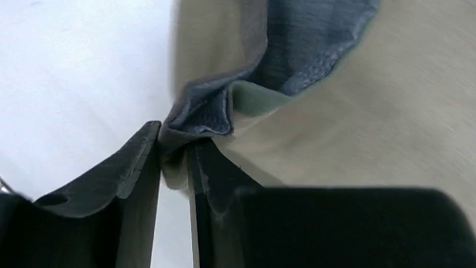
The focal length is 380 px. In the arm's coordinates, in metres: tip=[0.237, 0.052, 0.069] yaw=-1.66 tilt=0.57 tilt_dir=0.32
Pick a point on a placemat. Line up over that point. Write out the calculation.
Placemat: pixel (211, 108)
Spot straight below the gripper: (207, 79)
Gap right in the image ~ 0.013 m
Gap up in the image ~ 0.005 m (measured in the arm's xy plane; from this camera angle, the point appears below the landing spot)
Image right, in the arm's axes = (cos(yaw), sin(yaw)) = (cos(-1.66), sin(-1.66)) = (-0.089, -0.996)
Image up, in the arm's axes = (-sin(yaw), cos(yaw)) = (0.996, -0.089)
Move = gap right * image right + gap up * image up = 0.013 * (-0.089, -0.996) + 0.005 * (0.996, -0.089) = (0.004, -0.013) m
Goal = tip + move = (0.237, 0.052) + (0.004, -0.013) = (0.241, 0.039) m
Length of the move = sqrt(0.004**2 + (-0.013)**2) = 0.014 m
Lined up to begin with (within 0.02 m)? 0.014 < 0.02, so yes
